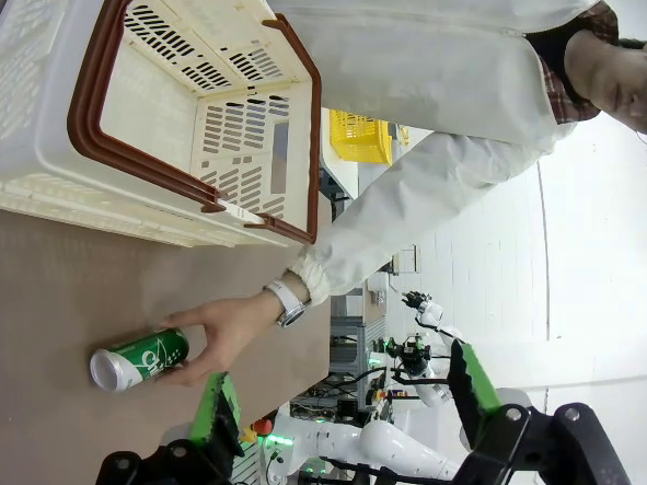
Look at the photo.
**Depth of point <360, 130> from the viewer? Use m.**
1.44 m

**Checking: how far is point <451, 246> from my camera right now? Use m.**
4.35 m

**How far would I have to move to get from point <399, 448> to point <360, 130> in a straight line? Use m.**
1.08 m

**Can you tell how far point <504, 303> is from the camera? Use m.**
4.08 m

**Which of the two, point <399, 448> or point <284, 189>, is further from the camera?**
Point <399, 448>

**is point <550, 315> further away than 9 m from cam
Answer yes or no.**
No

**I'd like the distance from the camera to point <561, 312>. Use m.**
3.82 m

